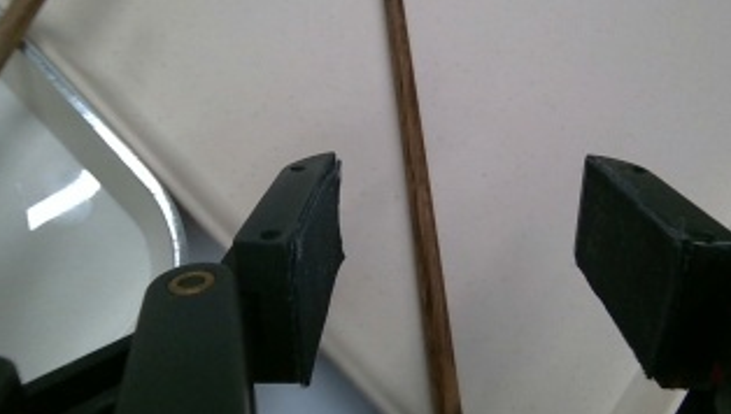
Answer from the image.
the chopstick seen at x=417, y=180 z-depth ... 15.1 cm.
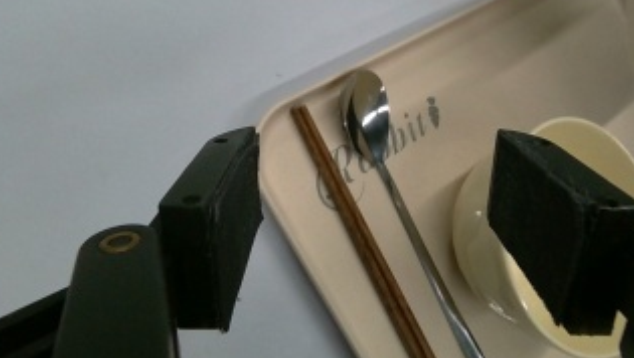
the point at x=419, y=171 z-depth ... 26.2 cm.
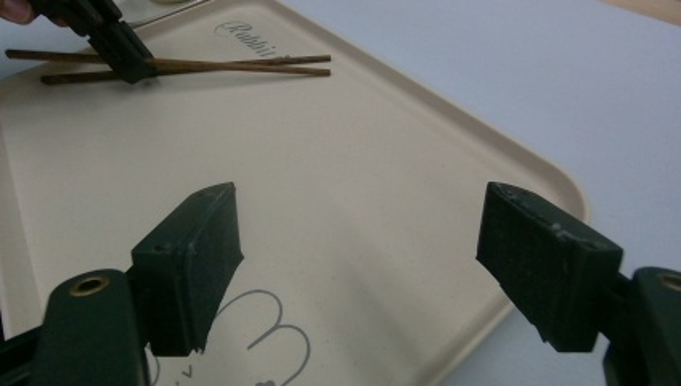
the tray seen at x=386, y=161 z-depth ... 21.8 cm.
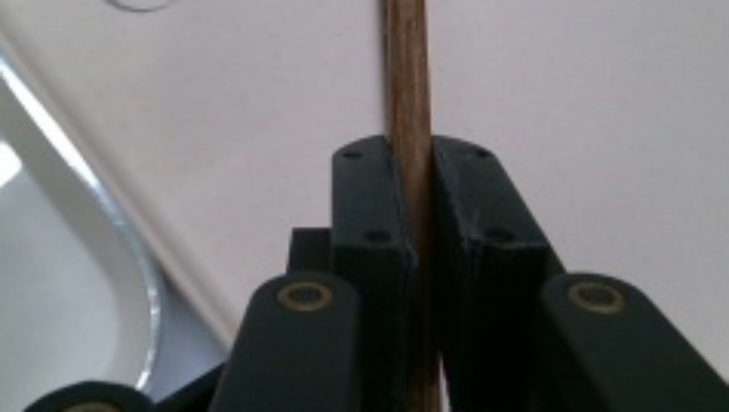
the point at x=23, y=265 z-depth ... 15.1 cm.
